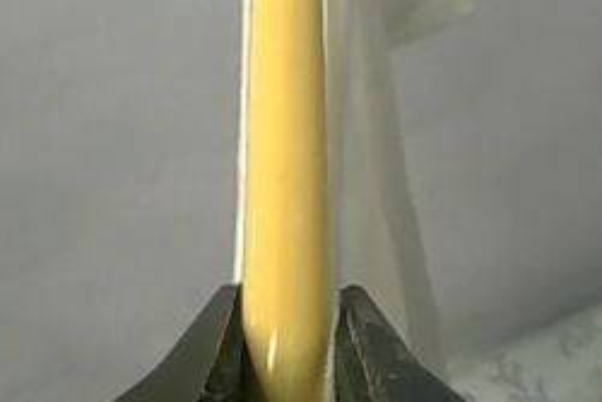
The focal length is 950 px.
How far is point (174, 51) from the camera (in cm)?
67.3
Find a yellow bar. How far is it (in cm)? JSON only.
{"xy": [285, 256], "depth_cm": 12.4}
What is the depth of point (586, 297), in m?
0.864
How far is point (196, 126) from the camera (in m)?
0.712
